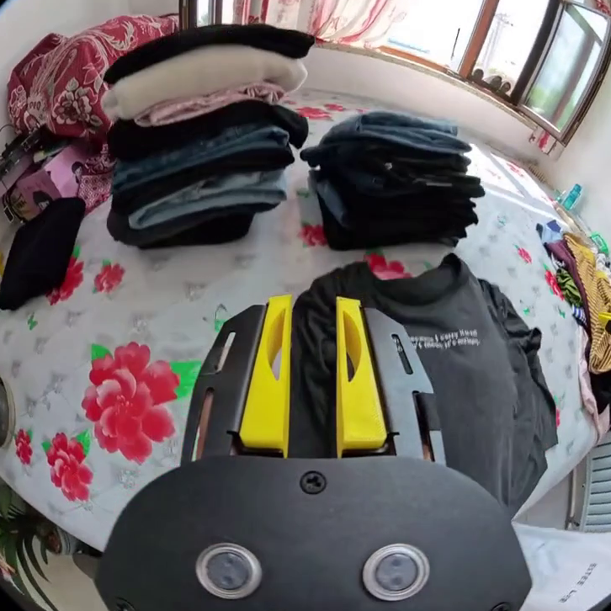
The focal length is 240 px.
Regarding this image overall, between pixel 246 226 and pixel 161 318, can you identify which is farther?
pixel 246 226

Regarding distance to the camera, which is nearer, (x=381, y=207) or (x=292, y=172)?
(x=381, y=207)

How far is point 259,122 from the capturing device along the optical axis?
35.1 centimetres

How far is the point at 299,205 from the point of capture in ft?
2.009

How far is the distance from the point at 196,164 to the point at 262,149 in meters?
0.119

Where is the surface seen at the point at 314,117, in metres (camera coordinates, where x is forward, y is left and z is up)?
(0.955, -0.032, 0.931)

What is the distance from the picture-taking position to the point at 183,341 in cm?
40.1

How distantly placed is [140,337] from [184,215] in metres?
0.249

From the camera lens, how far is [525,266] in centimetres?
61.3

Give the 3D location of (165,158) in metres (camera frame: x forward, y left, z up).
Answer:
(0.327, 0.250, 0.254)

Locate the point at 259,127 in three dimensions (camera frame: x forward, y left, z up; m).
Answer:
(0.353, 0.088, 0.320)

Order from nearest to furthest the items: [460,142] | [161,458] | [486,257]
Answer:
1. [161,458]
2. [460,142]
3. [486,257]

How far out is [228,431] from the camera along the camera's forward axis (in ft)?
0.210

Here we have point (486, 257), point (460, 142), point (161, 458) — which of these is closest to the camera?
point (161, 458)

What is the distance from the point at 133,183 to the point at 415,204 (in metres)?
0.574

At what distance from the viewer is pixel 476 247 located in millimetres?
616

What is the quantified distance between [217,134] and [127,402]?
19.76 inches

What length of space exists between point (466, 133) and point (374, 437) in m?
2.277

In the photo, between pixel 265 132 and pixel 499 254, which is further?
pixel 499 254

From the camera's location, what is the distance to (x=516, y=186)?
1004 mm

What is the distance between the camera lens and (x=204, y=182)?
37.4 cm

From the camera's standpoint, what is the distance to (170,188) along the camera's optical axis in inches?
13.81

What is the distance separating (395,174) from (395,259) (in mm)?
203
